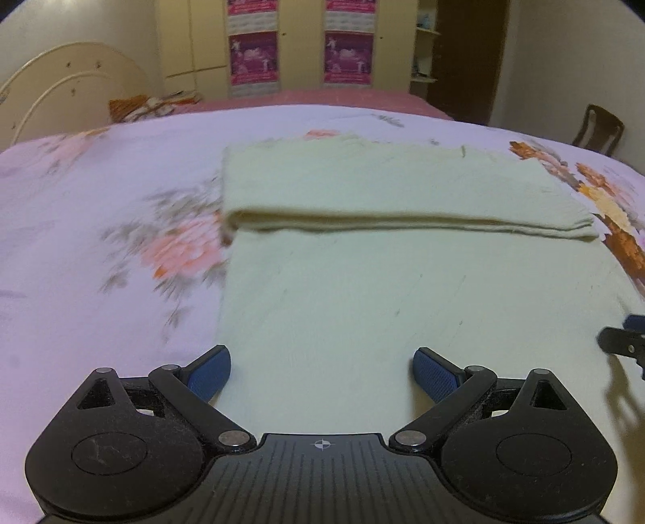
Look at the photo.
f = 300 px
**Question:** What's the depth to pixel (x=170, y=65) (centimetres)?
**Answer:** Somewhere near 177.2 cm.

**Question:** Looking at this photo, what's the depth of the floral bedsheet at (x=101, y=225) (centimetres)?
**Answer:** I'd estimate 20.3 cm.

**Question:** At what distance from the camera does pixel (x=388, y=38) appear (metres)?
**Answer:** Depth: 1.805 m.

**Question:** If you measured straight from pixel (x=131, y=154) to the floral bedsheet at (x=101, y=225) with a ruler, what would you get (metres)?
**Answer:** Close to 0.134 m.

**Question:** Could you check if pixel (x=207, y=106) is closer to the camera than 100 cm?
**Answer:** No

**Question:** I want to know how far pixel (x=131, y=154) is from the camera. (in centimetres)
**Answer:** About 28.1 cm.

